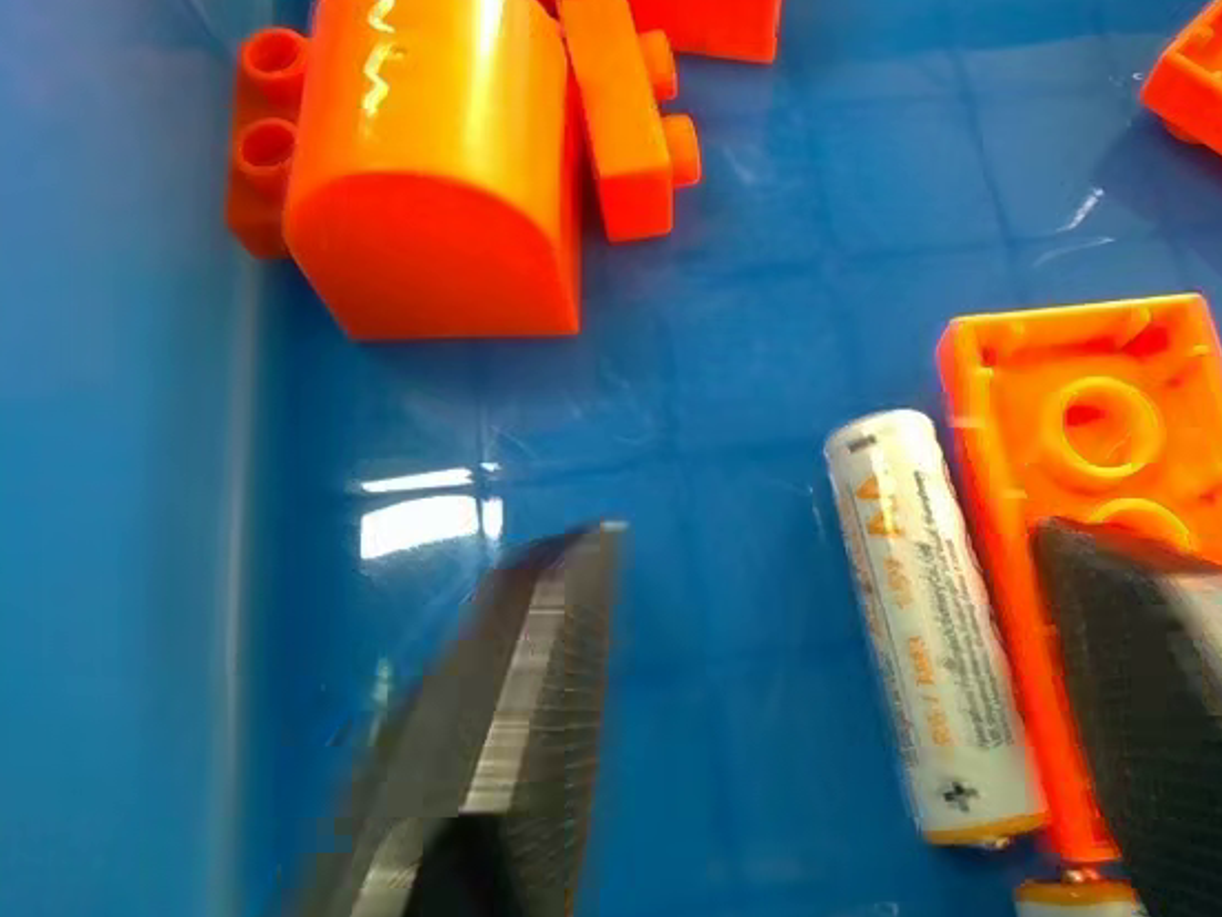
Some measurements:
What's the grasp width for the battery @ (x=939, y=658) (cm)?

Approximately 1.4 cm.

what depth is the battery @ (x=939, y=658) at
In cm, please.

The depth is 10.1 cm.

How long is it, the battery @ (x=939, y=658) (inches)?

close to 2.0 in

